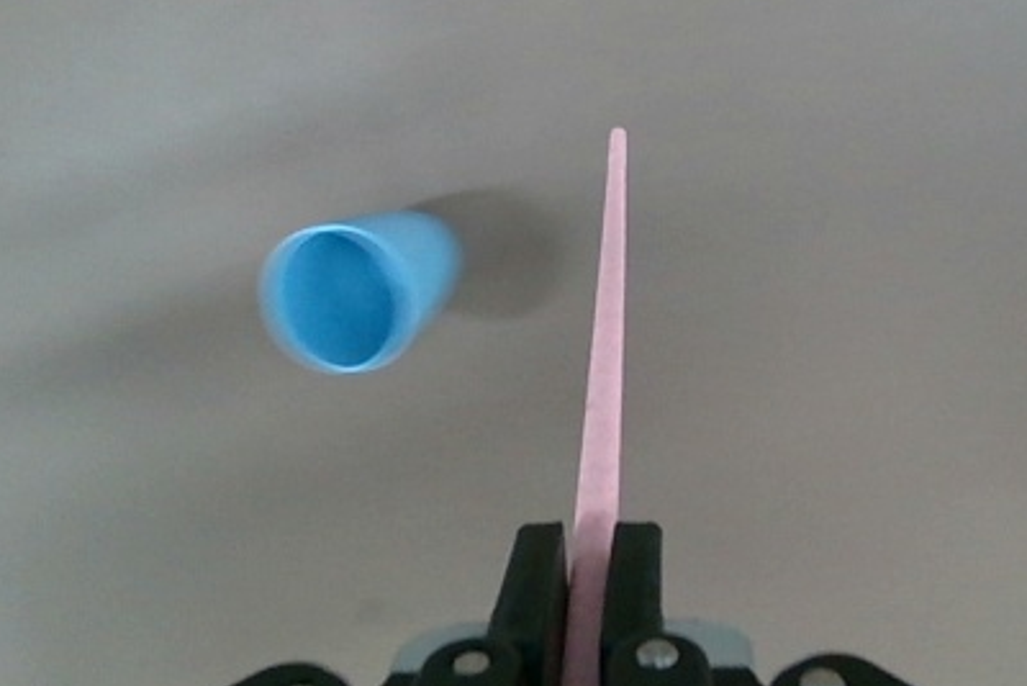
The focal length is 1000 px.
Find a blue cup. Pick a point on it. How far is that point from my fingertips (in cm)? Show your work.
Where the fingertips would meet: pixel (587, 576), depth: about 16.4 cm
Blue cup: pixel (353, 289), depth: about 57.9 cm
Forward = object depth - fingertip depth = 57.9 - 16.4 = 41.5 cm
Right of the fingertips: about -16.4 cm
Down from the fingertips: about -1.6 cm
Distance = sqrt(forward^2 + right^2 + down^2) = sqrt(41.5^2 + (-16.4)^2 + (-1.6)^2) = 44.7 cm
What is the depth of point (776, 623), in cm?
61.6
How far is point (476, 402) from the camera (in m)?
0.620
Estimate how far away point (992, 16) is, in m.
0.527
